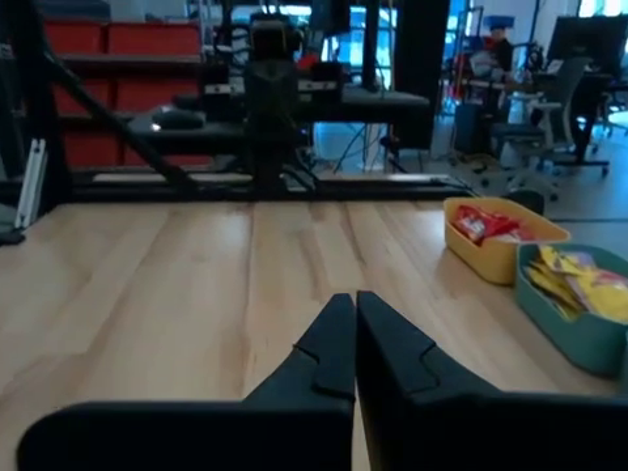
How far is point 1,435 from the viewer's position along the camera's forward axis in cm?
28.2

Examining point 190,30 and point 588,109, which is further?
point 588,109

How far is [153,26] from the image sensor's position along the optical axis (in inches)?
97.66

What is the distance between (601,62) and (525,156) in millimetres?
1041

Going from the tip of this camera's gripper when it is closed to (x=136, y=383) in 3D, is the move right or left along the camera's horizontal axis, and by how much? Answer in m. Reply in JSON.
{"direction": "left", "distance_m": 0.148}

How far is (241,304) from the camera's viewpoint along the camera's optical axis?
1.464 ft

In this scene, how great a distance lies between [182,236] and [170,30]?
7.672 ft

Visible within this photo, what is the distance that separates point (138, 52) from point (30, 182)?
2232mm

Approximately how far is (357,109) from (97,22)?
84.58 inches

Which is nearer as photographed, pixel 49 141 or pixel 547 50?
pixel 49 141

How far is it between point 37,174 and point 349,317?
72.3cm

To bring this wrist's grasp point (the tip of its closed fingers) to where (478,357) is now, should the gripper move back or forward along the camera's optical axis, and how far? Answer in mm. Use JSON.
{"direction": "forward", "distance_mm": 270}

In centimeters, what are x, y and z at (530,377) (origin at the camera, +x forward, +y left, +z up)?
(35.8, -18.1, -11.9)

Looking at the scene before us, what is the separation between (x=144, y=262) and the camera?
1.731 ft

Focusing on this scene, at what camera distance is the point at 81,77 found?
2567 mm

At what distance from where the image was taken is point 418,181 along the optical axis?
844 mm

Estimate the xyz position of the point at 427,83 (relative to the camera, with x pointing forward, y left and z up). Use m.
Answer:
(2.179, -0.573, 0.772)

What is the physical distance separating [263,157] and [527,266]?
453 mm

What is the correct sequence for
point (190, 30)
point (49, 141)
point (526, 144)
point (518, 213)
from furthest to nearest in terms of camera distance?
point (526, 144), point (190, 30), point (49, 141), point (518, 213)

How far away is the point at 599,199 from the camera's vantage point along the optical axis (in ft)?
11.517

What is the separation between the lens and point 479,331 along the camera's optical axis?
41.7cm

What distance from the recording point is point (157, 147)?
1.017 m

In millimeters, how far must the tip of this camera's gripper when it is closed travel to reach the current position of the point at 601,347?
332

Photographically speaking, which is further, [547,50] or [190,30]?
[547,50]

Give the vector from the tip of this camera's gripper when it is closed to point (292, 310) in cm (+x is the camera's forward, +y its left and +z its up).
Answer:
(33.0, 3.0, -5.8)

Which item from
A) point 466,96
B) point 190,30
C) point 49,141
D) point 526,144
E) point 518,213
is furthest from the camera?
point 466,96

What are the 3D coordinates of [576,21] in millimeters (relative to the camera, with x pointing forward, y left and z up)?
(3857, -2345, 1913)
